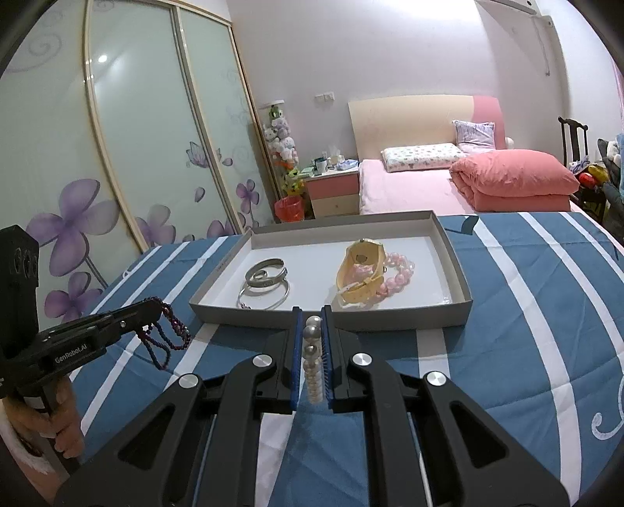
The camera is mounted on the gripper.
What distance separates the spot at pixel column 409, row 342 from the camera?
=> Around 0.207m.
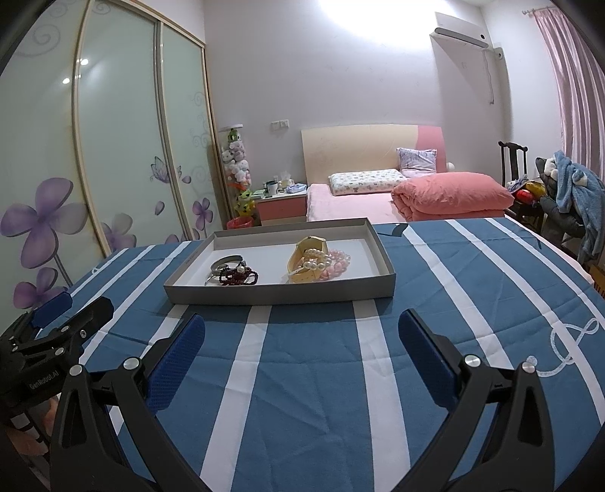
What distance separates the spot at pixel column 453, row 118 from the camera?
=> Around 1.868m.
